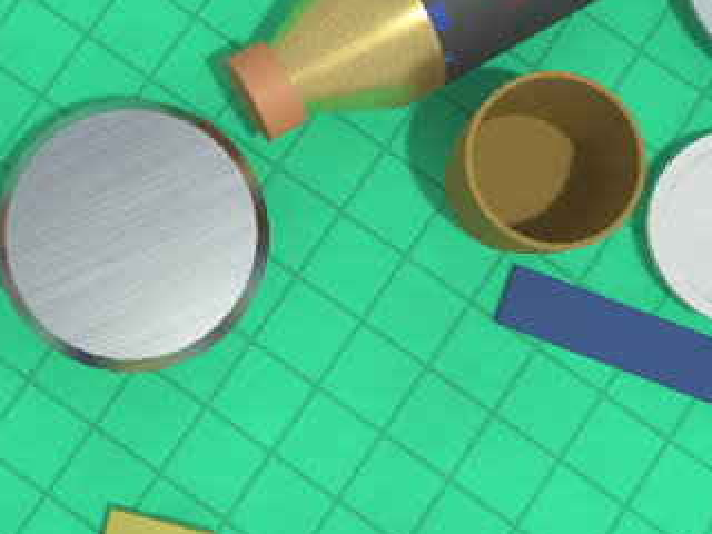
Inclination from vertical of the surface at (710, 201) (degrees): 90 degrees
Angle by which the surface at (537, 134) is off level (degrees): 1 degree
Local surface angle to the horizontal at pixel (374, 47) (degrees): 32 degrees
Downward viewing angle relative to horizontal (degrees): 82 degrees
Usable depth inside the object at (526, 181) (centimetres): 4.6 cm
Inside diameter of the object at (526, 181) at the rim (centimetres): 5.0 cm
